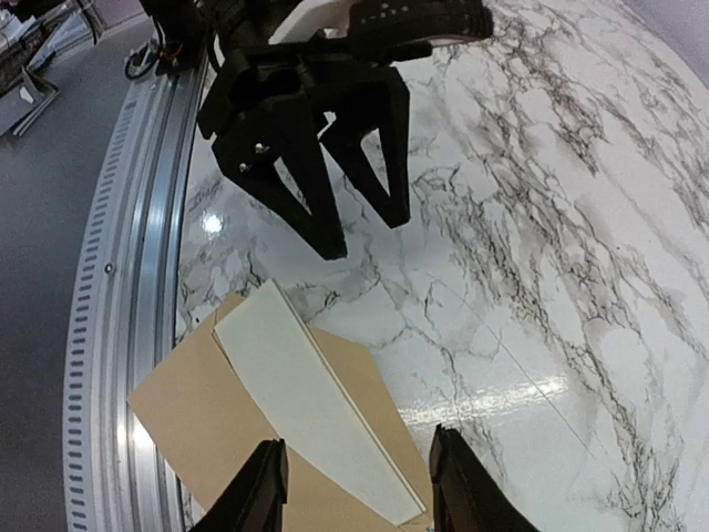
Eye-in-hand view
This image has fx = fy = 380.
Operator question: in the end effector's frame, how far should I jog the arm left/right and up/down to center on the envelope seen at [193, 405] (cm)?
Move 11.3 centimetres left and 11.8 centimetres down.
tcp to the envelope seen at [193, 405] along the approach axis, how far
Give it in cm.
That'd be 12.3 centimetres.
